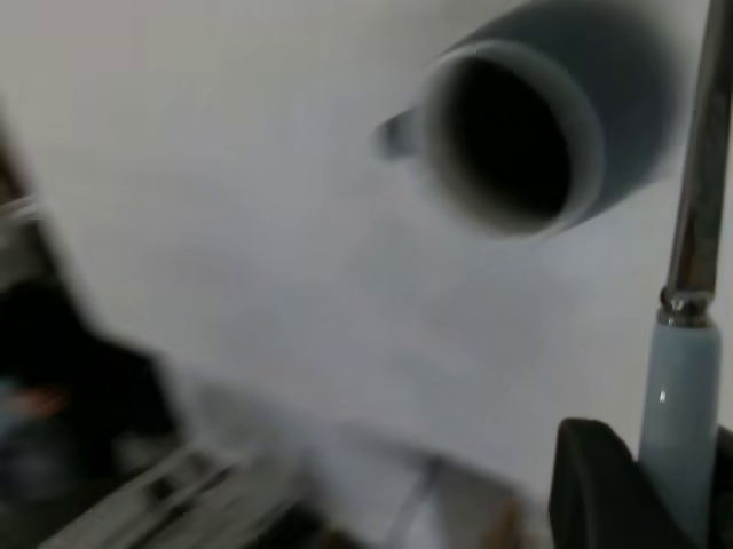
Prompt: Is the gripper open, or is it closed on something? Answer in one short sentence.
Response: The gripper is closed on a pale blue handle.

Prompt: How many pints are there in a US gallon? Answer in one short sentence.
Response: There are eight pints in a US gallon.

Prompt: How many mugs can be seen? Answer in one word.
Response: One

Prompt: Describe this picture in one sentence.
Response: A black gripper holds a metal utensil by its light blue handle, with a blurry grey mug on a white surface and dark clutter beyond the edge.

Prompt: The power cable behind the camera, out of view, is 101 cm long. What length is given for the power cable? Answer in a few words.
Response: 101 cm

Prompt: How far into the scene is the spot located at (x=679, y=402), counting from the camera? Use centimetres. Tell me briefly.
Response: Roughly 10.5cm from the viewpoint.

